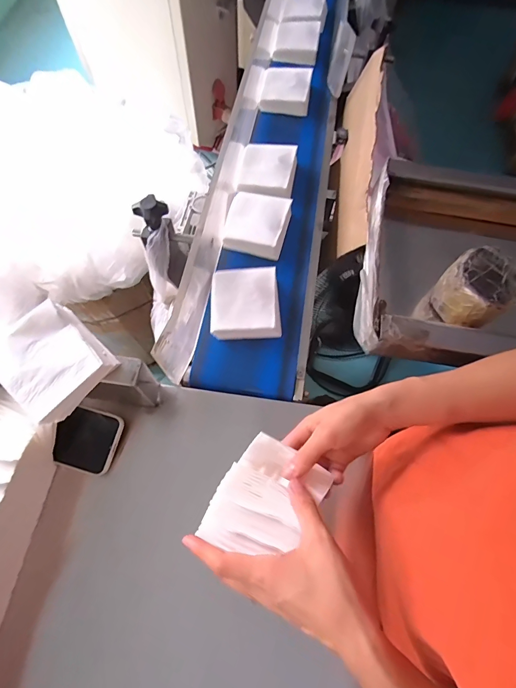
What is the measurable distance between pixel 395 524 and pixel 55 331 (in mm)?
389

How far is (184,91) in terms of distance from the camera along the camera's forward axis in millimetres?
1623

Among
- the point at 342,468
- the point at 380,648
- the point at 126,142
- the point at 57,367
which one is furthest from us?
the point at 126,142

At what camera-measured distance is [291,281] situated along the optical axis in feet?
1.841

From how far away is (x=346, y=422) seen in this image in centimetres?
37.8

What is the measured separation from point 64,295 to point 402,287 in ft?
2.319

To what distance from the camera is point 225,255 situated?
590 mm

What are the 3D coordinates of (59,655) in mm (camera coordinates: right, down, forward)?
(-213, 334, 391)

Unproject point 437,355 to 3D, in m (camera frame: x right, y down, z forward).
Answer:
(0.222, 0.015, 0.451)

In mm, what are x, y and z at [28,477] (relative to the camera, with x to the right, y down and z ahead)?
(-276, 161, 438)

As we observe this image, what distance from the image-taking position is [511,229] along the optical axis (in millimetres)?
594

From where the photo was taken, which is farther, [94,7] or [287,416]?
[94,7]

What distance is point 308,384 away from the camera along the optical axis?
1427 millimetres

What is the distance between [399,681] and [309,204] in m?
0.615

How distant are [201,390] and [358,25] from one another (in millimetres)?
1071

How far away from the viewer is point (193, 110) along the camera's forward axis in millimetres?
1688

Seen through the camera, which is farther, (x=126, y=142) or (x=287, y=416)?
(x=126, y=142)

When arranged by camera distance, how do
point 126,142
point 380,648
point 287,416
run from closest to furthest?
point 380,648 < point 287,416 < point 126,142

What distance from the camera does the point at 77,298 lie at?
0.765m

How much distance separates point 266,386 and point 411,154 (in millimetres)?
2316

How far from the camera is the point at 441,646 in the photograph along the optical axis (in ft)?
0.811

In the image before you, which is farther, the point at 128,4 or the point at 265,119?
the point at 128,4

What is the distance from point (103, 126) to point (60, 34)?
4.456 ft
